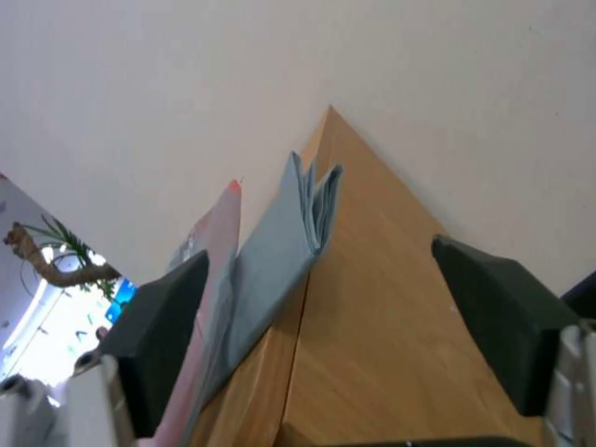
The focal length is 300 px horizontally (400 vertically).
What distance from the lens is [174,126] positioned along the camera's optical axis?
0.446 metres

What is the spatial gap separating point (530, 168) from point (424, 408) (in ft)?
1.177

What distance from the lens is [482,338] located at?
10.3 centimetres

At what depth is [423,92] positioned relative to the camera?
388 mm

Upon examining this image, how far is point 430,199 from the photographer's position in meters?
0.433

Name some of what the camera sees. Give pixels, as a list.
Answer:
- pink-edged bag [214, 248]

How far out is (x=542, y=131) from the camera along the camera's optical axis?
38.7 centimetres

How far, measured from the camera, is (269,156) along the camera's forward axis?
44.2 centimetres

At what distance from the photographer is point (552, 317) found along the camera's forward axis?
0.082 metres

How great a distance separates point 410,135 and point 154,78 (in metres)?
0.361

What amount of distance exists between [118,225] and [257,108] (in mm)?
300

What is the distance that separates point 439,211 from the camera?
0.436 m

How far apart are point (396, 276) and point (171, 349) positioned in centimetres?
18.9

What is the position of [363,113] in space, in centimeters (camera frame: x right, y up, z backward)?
(8.8, 11.0, -40.5)

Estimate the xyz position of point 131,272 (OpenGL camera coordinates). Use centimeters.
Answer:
(-30.5, -6.8, -55.6)

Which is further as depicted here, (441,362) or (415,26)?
(415,26)

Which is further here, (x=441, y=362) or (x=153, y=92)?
(x=153, y=92)

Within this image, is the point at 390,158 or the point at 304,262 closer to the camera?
the point at 304,262
